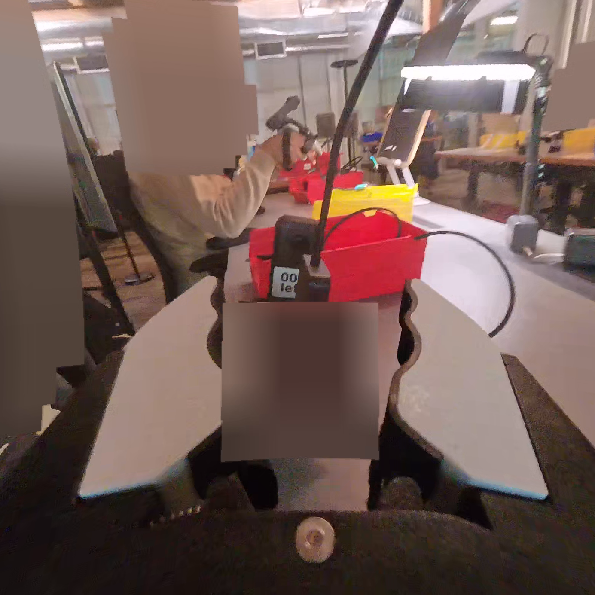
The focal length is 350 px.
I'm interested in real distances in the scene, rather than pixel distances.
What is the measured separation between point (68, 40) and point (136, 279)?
167.30 inches

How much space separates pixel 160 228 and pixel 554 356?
3.385ft

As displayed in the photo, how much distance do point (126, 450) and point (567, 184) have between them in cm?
295.5

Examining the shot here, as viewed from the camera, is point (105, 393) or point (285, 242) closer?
point (105, 393)

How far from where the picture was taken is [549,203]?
2.61 m

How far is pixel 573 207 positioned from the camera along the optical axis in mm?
2383

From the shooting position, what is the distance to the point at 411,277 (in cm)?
59.7

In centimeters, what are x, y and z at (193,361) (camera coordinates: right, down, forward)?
(-2.6, 1.6, 8.8)

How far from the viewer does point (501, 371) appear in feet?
0.27

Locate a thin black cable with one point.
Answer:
(512, 289)

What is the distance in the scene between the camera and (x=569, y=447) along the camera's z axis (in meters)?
0.06

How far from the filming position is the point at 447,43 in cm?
107.9

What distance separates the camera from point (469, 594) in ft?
0.14

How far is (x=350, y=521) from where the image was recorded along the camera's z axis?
51mm

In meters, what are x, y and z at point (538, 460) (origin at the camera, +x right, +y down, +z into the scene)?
(0.045, 0.031, 0.062)

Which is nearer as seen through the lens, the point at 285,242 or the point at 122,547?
the point at 122,547

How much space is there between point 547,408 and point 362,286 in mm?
514
